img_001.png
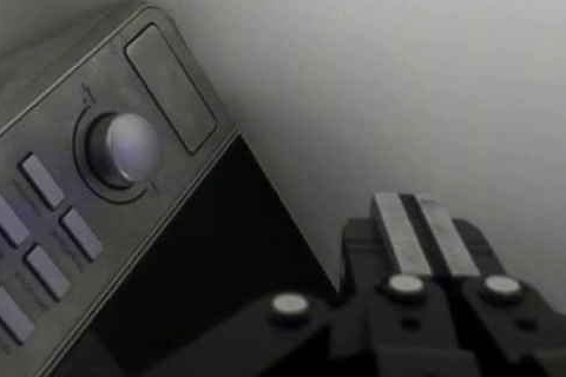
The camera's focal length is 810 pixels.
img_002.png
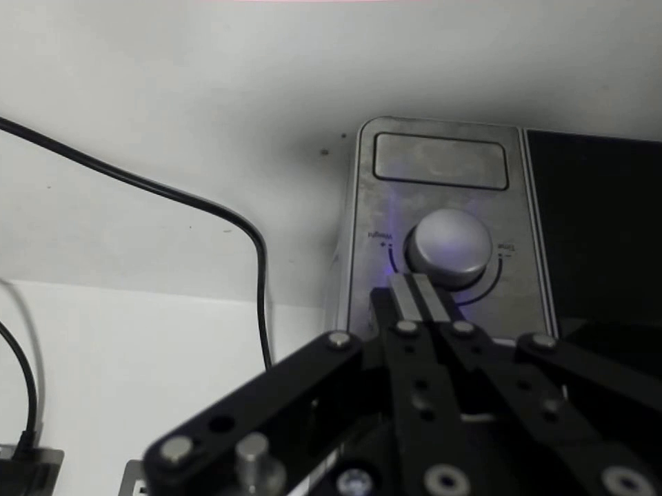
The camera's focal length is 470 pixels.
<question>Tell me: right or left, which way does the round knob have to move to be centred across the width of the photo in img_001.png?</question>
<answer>right</answer>
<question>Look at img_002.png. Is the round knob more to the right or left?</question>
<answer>right</answer>
